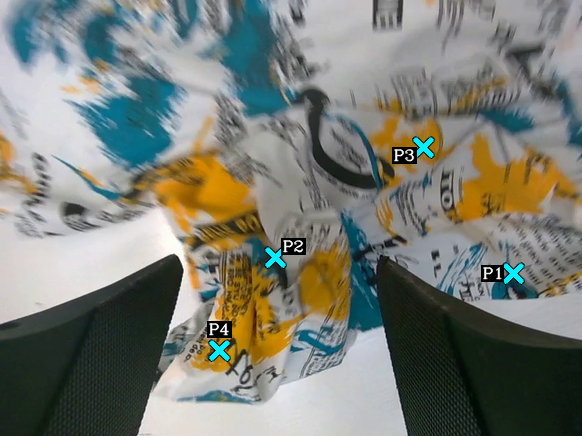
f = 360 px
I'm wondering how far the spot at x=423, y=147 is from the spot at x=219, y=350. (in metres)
Approximately 0.180 meters
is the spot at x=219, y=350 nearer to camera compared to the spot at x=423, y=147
Yep
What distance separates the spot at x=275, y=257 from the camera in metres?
Approximately 0.206 meters
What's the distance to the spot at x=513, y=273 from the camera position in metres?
Approximately 0.270 meters
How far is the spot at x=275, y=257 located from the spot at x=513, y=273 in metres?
Approximately 0.191 meters
